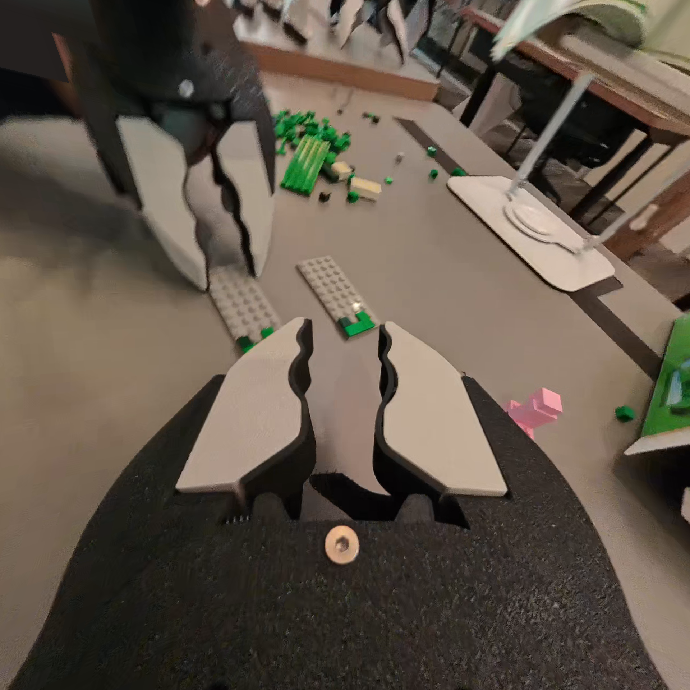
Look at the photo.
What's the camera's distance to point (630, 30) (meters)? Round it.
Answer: 0.25m
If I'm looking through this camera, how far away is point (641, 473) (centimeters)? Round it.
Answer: 22cm
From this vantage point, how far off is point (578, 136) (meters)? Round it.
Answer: 1.73m
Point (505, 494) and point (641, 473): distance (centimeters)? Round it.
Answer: 25cm
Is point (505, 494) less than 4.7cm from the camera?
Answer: no
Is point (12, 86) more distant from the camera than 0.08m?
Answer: yes
